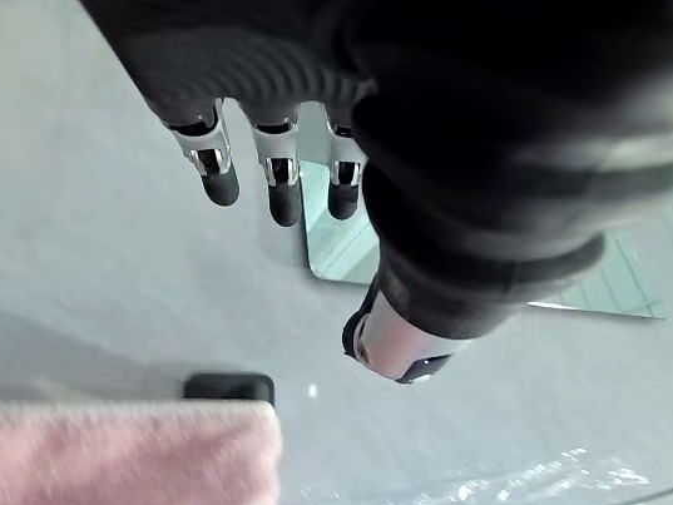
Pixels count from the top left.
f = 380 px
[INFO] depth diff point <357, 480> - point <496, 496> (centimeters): -4.1
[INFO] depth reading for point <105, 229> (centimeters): 26.2
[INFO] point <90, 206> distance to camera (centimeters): 26.6
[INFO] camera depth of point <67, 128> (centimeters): 28.9
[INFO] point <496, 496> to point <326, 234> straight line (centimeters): 25.6
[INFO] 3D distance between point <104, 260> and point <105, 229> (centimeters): 2.4
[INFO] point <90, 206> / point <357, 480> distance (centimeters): 26.6
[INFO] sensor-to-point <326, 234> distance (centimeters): 34.8
